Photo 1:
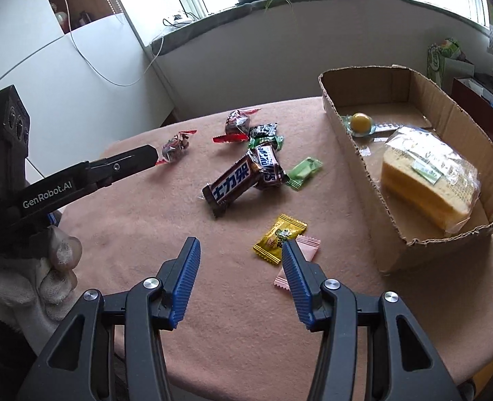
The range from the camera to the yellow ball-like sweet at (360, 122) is 21.6 centimeters.
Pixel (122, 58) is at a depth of 52.1 centimeters.
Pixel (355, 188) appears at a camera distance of 19.6 centimeters.
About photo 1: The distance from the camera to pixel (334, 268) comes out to 15.8 centimeters.
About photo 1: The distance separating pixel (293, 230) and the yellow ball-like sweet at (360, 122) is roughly 15.7 centimeters.
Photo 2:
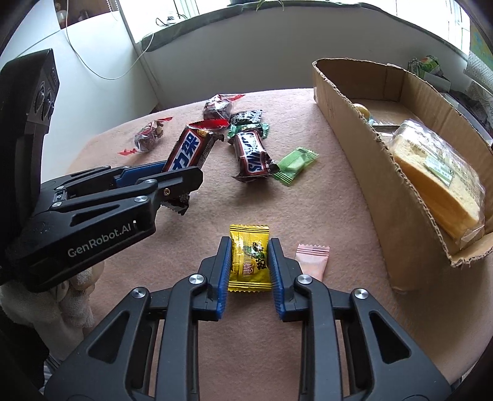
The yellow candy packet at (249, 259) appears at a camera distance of 11.3 centimeters.
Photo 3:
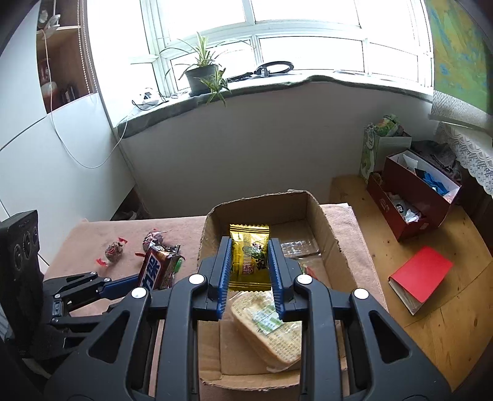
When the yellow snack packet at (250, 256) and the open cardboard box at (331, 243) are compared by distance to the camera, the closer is the yellow snack packet.
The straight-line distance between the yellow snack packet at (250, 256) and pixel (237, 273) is 1.3 centimeters.
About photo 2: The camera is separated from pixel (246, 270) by 11.0 centimeters.
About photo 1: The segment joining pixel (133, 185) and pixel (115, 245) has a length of 11.7 centimeters.
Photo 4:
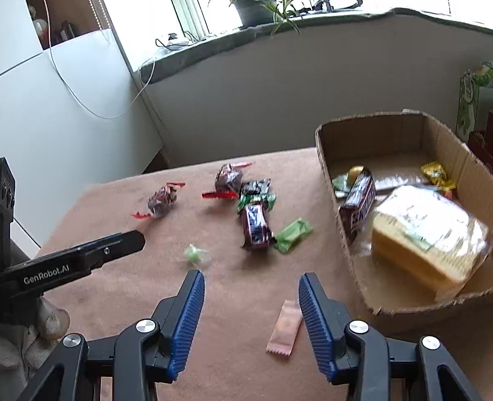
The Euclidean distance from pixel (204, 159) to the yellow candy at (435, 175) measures 83.1 centimeters.
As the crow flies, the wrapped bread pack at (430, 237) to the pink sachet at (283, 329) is 14.6 centimeters.
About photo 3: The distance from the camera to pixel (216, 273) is 8.4 centimeters.
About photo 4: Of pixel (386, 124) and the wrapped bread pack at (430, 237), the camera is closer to the wrapped bread pack at (430, 237).
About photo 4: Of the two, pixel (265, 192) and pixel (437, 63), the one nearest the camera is pixel (265, 192).
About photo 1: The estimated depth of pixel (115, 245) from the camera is 24.8 centimeters.
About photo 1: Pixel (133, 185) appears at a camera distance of 32.3 centimeters.
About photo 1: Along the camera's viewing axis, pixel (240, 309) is 16.1 centimeters out.
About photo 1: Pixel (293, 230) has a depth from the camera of 18.7 centimeters.
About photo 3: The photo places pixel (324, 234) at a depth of 25.0 centimeters.
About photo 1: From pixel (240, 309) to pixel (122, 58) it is 82.0 centimeters.
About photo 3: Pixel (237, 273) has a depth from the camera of 11.1 centimeters.
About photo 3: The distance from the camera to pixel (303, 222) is 32.0 centimeters.
